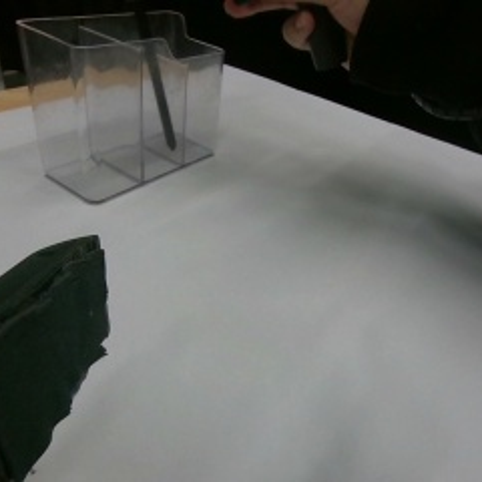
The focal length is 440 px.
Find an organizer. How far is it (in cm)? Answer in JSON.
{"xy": [125, 85], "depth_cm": 27.0}
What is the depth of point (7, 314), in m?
0.062
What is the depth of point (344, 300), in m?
0.255
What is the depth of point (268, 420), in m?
0.187
